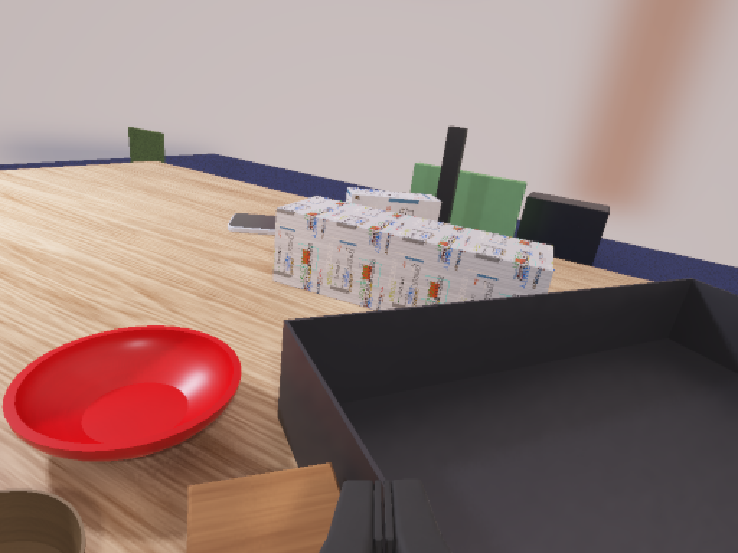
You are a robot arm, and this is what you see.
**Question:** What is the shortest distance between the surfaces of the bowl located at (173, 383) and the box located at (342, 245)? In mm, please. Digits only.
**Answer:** 153

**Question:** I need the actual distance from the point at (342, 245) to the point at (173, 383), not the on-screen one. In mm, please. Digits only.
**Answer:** 189

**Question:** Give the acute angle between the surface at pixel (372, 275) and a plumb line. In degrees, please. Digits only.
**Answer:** 0

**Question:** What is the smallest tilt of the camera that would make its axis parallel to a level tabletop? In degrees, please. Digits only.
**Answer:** 21

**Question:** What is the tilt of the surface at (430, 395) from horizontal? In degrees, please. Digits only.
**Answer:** 0

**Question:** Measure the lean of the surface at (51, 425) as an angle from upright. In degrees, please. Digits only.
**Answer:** 55

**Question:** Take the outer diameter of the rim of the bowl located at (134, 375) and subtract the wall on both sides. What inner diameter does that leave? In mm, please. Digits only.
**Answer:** 102

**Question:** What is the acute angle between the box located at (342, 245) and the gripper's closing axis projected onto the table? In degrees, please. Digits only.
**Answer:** 21

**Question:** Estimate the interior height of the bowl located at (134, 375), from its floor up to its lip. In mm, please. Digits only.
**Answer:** 23

